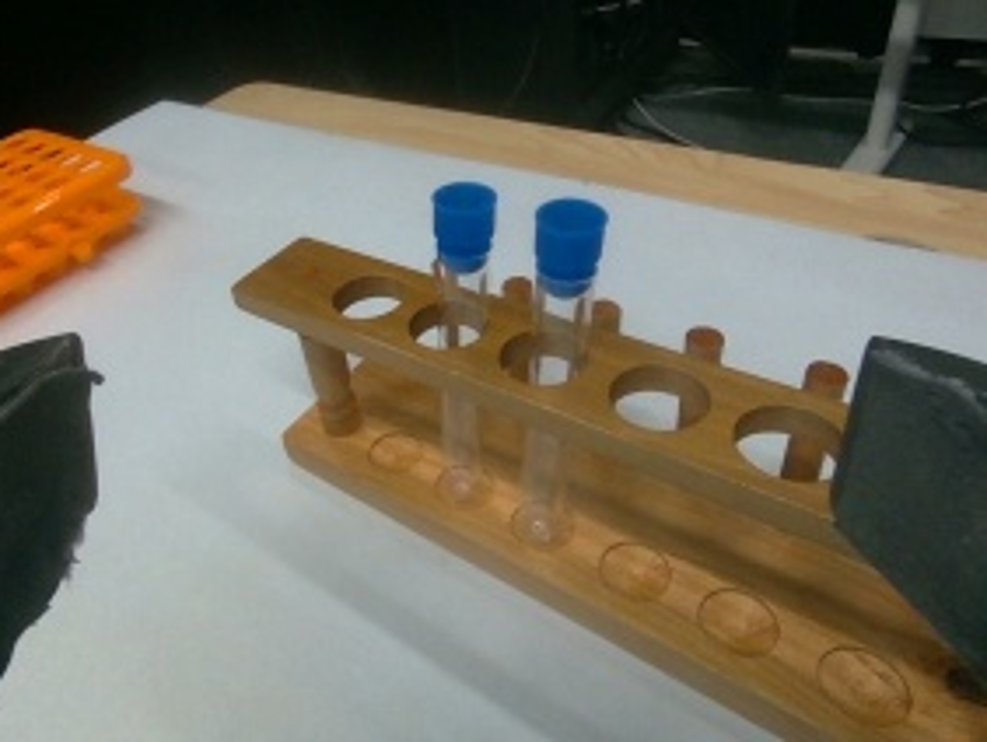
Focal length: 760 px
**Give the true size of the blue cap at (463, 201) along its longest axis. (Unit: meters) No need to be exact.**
It measures roughly 0.02 m.

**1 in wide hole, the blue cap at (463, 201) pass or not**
yes

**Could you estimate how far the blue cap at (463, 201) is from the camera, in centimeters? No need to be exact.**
It's roughly 19 cm from the lens.

